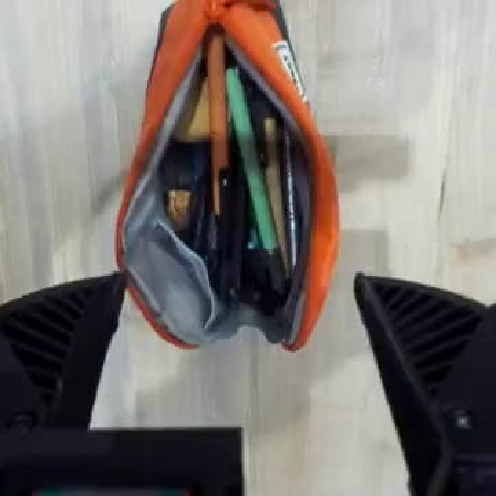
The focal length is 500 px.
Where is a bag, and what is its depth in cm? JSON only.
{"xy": [197, 309], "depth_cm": 32.2}
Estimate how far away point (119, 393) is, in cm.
39.9
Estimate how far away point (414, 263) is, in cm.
36.9
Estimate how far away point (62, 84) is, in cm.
34.2
